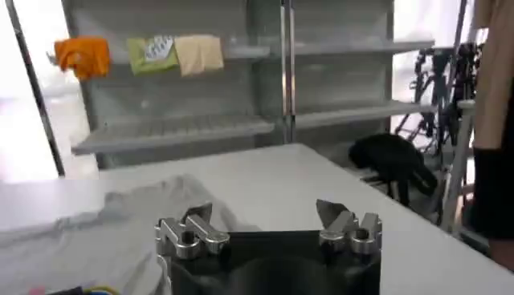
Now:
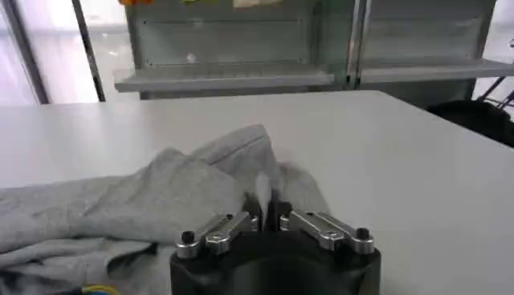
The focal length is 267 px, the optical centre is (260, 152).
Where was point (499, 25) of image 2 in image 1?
[399, 72]
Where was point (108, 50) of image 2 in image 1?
[63, 113]
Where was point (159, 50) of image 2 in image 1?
[113, 111]
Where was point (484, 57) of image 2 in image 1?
[393, 98]
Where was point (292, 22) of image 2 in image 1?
[235, 80]
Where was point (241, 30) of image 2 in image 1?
[190, 88]
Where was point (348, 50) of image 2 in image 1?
[281, 104]
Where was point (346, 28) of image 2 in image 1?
[278, 86]
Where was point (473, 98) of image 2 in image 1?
[392, 129]
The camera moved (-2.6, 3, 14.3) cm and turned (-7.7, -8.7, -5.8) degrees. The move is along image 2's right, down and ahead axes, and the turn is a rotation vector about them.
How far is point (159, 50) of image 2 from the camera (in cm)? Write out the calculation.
Same point in image 1: (113, 111)
Lens distortion: small
Corrected for the turn = (113, 111) rotated by (7.7, 8.7, 5.8) degrees = (165, 65)
Shift in y = 65 - 50 = 15 px
Pixels from centre = 65 - 152 = -87 px
Depth = (focal length · move down - pixels from centre · move ahead) / shift = (267 · 3 - (-87) · 14.3) / 15 = (801 - (-1244.1)) / 15 = 2045.1 / 15 = 136.3 cm
